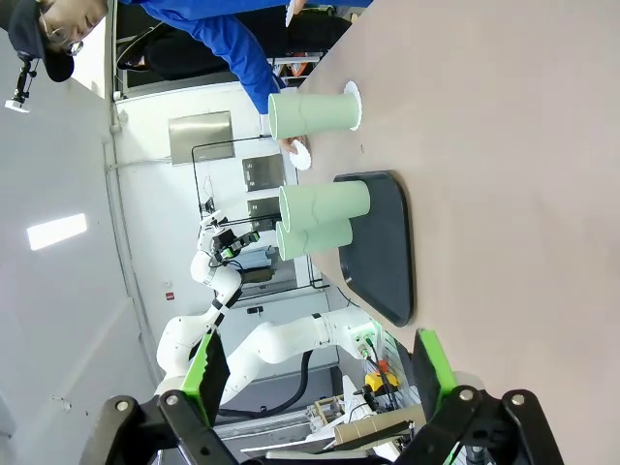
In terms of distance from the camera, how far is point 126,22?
340.5 cm

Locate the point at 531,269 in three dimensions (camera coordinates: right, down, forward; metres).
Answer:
(0.209, 0.024, 0.292)

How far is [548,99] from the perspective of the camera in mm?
231

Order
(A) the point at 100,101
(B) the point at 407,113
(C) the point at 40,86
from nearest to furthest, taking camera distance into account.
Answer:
(B) the point at 407,113 → (C) the point at 40,86 → (A) the point at 100,101

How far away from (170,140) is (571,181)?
4.38m

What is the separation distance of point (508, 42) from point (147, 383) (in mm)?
4680

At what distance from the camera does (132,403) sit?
9.2 cm

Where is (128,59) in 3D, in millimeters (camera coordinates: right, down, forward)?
(-1307, -1308, 2004)

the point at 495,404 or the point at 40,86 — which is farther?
the point at 40,86

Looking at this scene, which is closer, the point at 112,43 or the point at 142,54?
the point at 142,54

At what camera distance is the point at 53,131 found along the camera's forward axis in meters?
2.31

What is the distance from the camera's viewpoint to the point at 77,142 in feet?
9.10

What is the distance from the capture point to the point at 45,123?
84.47 inches

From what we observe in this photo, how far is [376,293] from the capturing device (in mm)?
684

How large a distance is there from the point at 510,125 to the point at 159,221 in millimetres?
4301

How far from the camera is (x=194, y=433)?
0.08 m

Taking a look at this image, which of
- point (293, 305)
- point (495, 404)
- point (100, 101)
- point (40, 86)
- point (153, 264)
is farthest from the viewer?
point (293, 305)

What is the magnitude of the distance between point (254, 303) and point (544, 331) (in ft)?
14.32

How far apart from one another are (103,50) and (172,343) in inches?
155.29

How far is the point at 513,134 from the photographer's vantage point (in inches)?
11.13

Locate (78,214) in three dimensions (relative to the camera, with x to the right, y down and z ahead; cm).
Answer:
(-219.8, -28.0, 278.5)

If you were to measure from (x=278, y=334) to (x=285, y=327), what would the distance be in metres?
0.04

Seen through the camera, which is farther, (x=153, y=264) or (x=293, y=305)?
(x=293, y=305)
